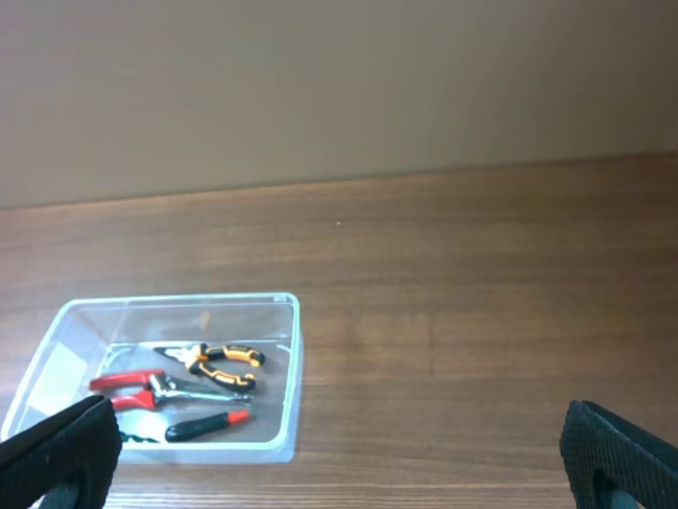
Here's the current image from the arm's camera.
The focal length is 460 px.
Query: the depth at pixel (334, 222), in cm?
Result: approx. 76.2 cm
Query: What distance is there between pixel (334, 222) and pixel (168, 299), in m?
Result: approx. 0.299 m
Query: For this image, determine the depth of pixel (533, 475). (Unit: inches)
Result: approx. 19.2 in
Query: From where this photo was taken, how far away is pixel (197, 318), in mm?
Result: approx. 603 mm
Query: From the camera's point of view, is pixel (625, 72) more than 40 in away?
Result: no
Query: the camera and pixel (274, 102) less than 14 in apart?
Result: no
